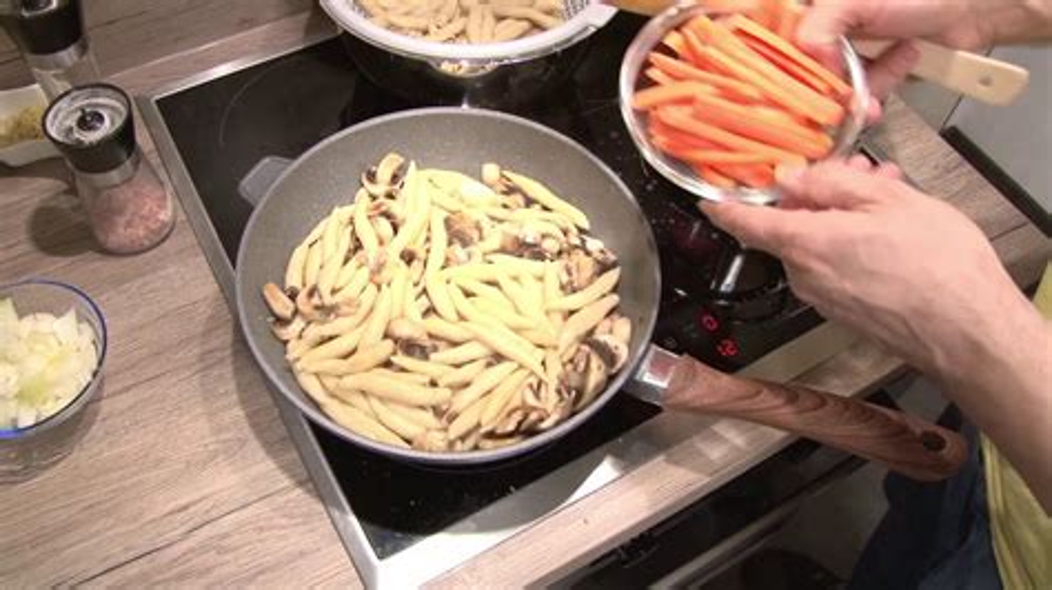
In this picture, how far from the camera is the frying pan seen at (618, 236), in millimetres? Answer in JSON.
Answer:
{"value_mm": 969}
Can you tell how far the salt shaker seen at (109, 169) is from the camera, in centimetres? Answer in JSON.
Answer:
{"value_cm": 90.9}
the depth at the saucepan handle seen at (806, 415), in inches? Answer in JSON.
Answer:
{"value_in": 33.7}
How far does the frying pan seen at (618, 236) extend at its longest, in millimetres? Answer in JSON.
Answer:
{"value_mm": 485}
